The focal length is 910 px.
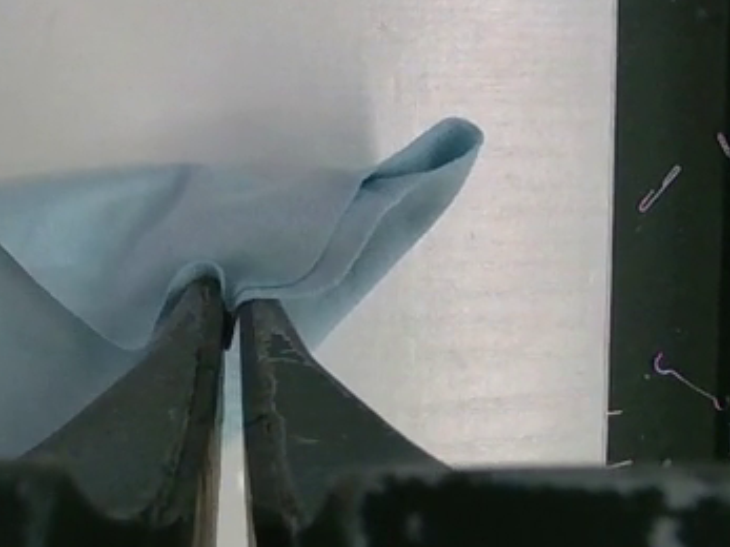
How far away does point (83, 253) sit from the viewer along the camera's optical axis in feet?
0.503

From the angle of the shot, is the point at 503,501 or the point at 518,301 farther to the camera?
the point at 518,301

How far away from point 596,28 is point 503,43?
0.018m

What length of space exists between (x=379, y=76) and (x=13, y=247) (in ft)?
0.234

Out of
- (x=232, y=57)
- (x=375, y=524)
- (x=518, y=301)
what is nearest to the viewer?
(x=375, y=524)

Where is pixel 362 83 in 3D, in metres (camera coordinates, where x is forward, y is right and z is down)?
(0.163, -0.001, -0.034)

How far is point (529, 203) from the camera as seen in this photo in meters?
0.175

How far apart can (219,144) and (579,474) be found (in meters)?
0.131

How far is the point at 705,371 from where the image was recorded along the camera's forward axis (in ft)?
0.681

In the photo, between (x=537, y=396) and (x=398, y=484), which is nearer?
(x=398, y=484)

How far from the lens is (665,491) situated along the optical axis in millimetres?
36

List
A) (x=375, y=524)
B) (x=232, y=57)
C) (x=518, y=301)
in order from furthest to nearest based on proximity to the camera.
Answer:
(x=518, y=301) → (x=232, y=57) → (x=375, y=524)

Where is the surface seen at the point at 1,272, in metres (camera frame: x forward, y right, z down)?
(0.152, -0.063, 0.000)

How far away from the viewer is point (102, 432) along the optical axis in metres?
0.084

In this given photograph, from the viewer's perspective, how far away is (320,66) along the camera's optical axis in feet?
0.528

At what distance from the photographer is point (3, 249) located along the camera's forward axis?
0.151 m

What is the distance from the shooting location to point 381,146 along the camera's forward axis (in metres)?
0.166

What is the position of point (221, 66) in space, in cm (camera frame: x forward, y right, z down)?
(15.7, -2.5, -3.7)

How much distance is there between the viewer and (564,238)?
17.7cm

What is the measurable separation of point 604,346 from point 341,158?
0.063m

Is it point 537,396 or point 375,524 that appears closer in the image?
point 375,524

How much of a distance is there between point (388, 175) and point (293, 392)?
2.97 inches
